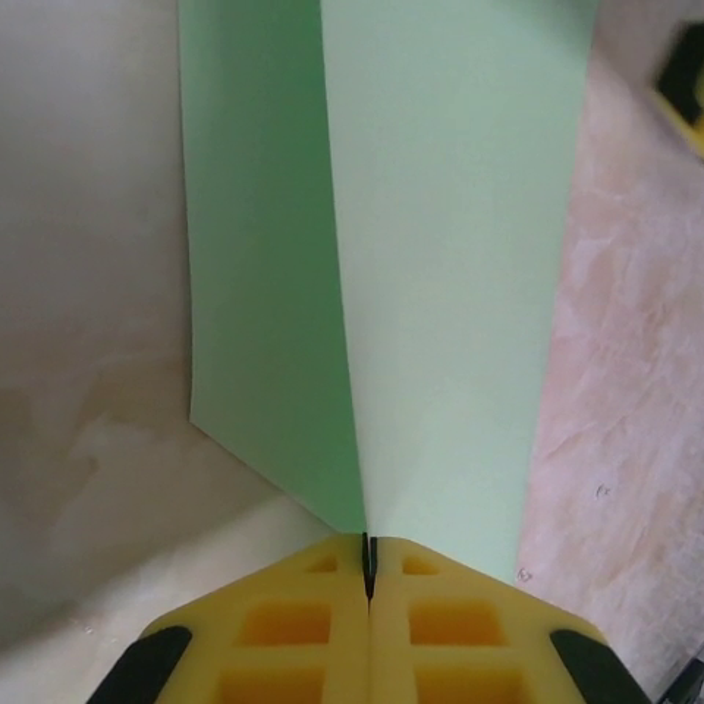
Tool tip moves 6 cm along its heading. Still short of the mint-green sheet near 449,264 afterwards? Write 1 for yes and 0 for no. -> 0
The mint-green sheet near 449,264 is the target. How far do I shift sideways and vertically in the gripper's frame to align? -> 1.6 cm right, 3.7 cm up
